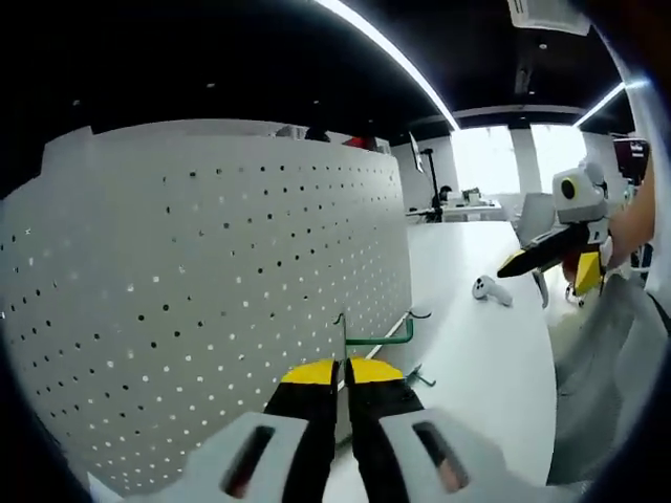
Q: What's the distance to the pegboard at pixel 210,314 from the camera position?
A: Roughly 17 cm.
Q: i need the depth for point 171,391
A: Roughly 13 cm.
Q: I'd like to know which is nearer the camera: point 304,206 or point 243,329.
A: Point 243,329.
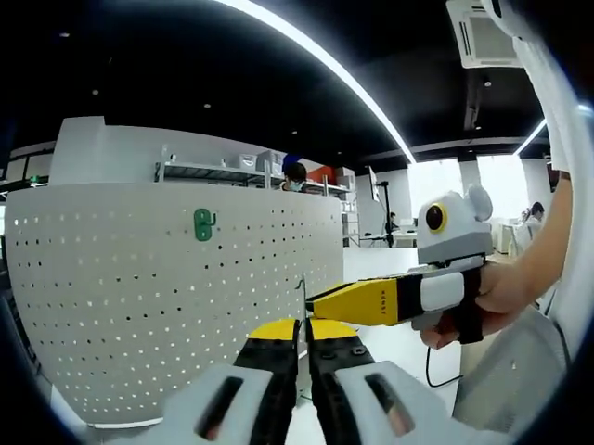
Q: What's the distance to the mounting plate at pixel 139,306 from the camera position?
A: Roughly 17 cm.
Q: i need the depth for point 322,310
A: Roughly 11 cm.
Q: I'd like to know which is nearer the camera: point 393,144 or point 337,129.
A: Point 337,129.
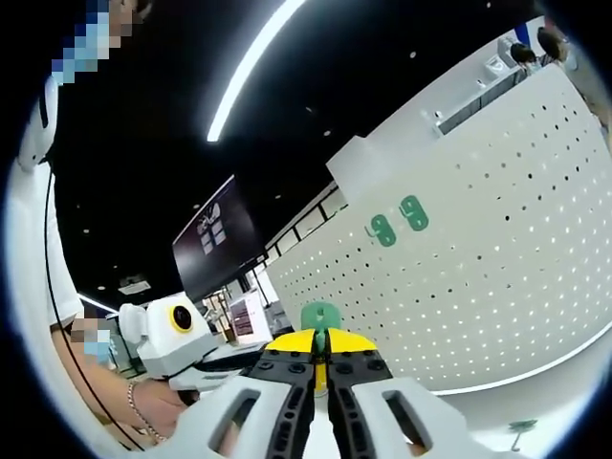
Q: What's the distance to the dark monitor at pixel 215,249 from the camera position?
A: Roughly 75 cm.
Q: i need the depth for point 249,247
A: Roughly 67 cm.
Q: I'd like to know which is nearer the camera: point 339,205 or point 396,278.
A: Point 396,278.
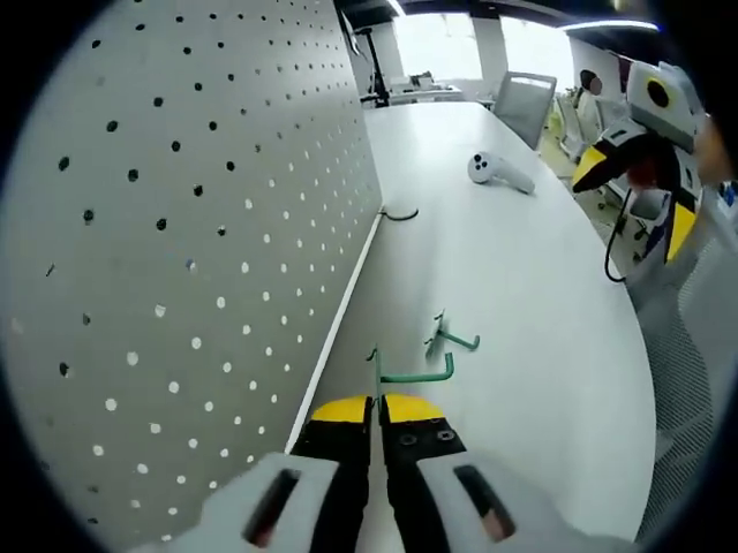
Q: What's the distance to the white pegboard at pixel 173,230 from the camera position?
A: Roughly 8 cm.
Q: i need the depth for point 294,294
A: Roughly 17 cm.
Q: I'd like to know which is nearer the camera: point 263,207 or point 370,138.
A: Point 263,207.
